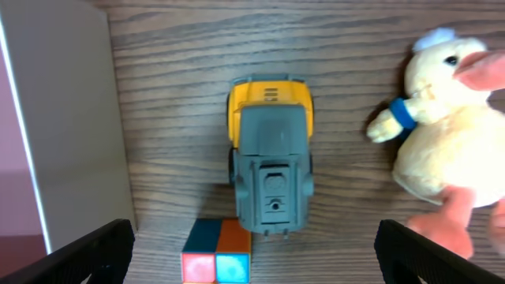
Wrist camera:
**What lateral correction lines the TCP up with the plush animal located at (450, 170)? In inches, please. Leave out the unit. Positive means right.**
+4.7

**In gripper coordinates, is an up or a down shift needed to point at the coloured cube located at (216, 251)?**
down

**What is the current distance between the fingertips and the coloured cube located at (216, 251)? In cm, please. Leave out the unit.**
10.3

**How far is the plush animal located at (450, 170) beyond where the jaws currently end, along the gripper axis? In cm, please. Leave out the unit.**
6.0

